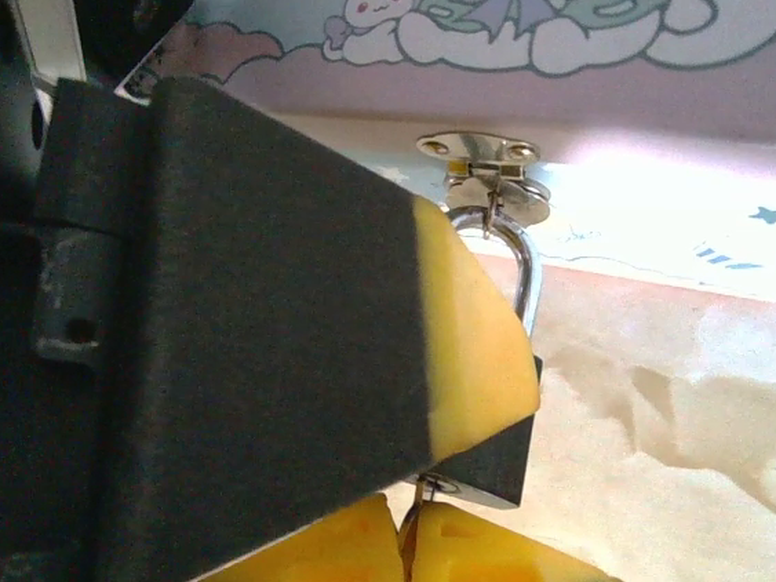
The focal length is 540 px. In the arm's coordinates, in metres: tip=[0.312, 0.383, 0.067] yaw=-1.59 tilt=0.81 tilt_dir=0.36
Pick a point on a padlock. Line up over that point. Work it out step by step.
Padlock: at (495, 465)
Where the gripper would land: (403, 530)
Gap right in the picture ≈ 0.016 m
Gap up in the picture ≈ 0.011 m
Picture right, in the arm's axes = (cos(yaw), sin(yaw)) = (cos(-1.59), sin(-1.59)) = (-0.019, -1.000)
Picture up, in the arm's axes = (-sin(yaw), cos(yaw)) = (1.000, -0.019)
Move = gap right · picture right + gap up · picture up = 0.016 · (-0.019, -1.000) + 0.011 · (1.000, -0.019) = (0.011, -0.016) m
New position = tip + move = (0.312, 0.383) + (0.011, -0.016) = (0.323, 0.367) m
Length of the move = √(0.011² + (-0.016)²) = 0.019 m
Lined up already (within 0.02 m)? 0.019 < 0.02, so yes
